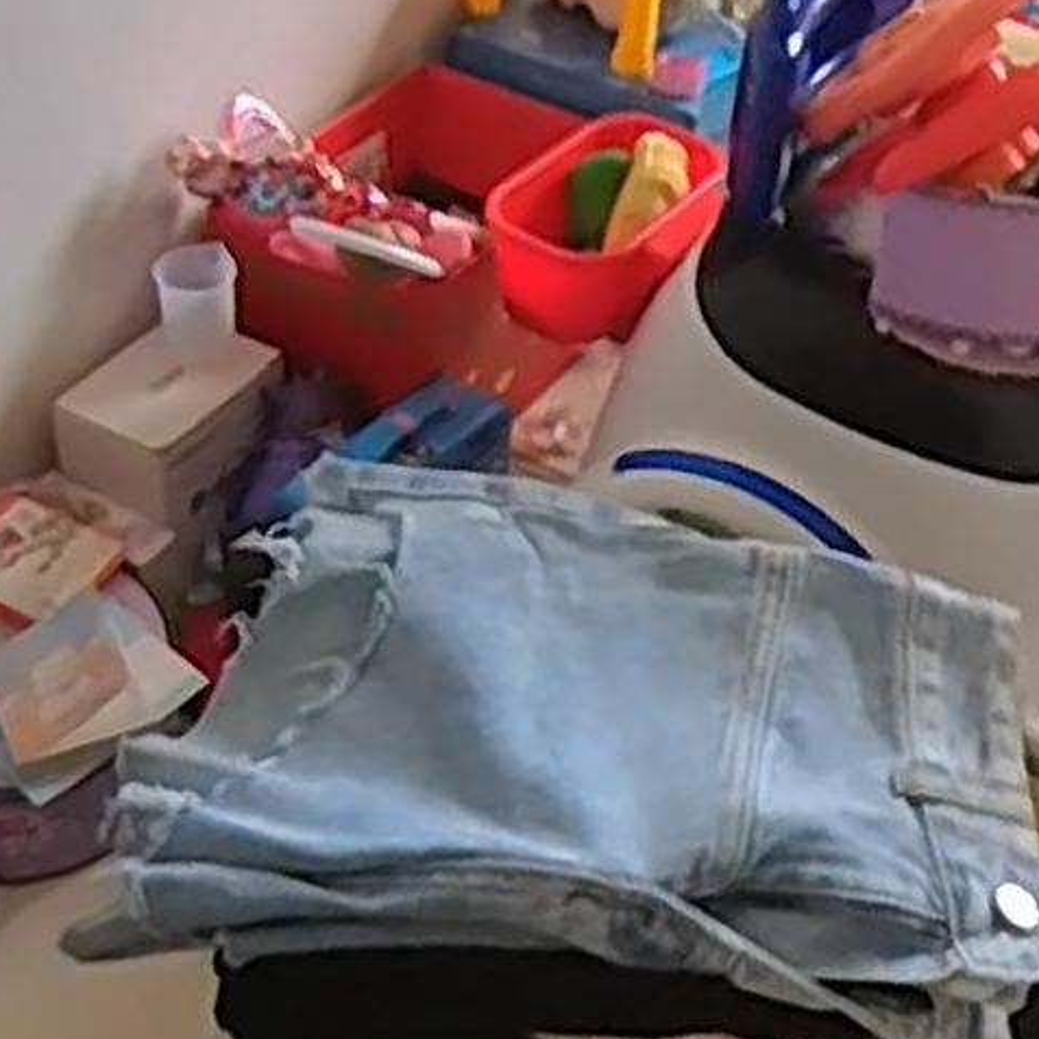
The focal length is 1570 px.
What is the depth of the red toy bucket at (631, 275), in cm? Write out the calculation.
Edge pixels: (482, 218), (719, 216)
True span ≈ 16.1 cm
Span in the image = √((719 − 482)² + (218 − 216)²) = 237 px
Depth = focal length × true span ÷ span in the image = 1570 × 16.1 ÷ 237 = 106.7 cm
